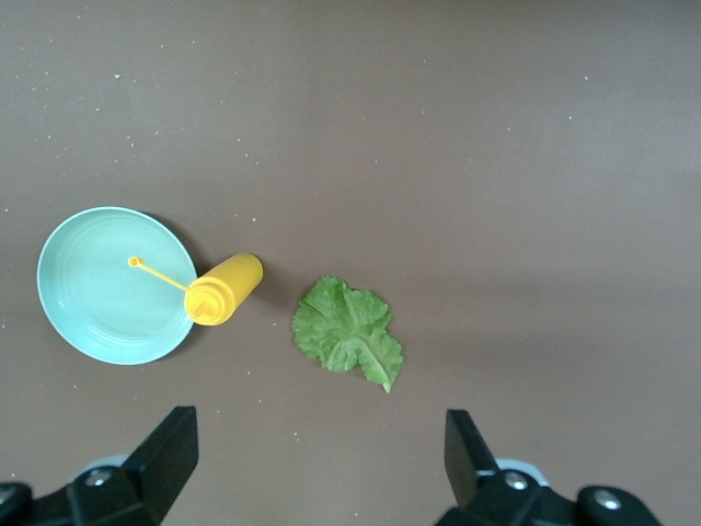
In the camera's view, which way would the yellow squeeze bottle near x=215, y=295 need to slide to line up with the lettuce leaf: left or right? Right
If the yellow squeeze bottle near x=215, y=295 were dragged vertically to the bottom of the photo, would the bottom-left quarter contain it? Yes
